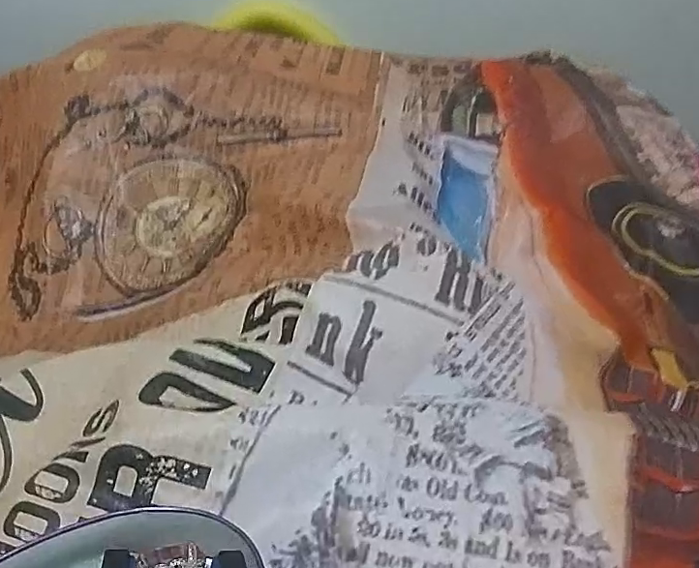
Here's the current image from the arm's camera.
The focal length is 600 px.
Find which of the point at (309, 369) and the point at (79, 497) lies farther from the camera. Reply in plain English.
Looks like the point at (309, 369).
Distance from the point at (138, 463) to the point at (309, 369)? I need it in centimetres. Reply in plain English.
I'd say 8.6 centimetres.
From where this photo was taken, how far away is the point at (289, 438)? I need it in centimetres. Reply in plain English.
21.3 centimetres from the camera.
I'd like to know the distance between the point at (126, 60) and the point at (79, 497). I need it in centimetres. Reply in plain English.
About 46.7 centimetres, straight-line.
Depth of the point at (126, 60) from the viewer? I need it in centimetres. Reply in plain English.
Around 53.1 centimetres.
Need depth of the point at (115, 273) from the camera. I need it in centimetres. Reply in plain English.
44.0 centimetres.
I need the actual distance from the point at (115, 273) to the point at (32, 507), not the on-screen one. I need it in centimetres. Reply in plain English.
~27.9 centimetres
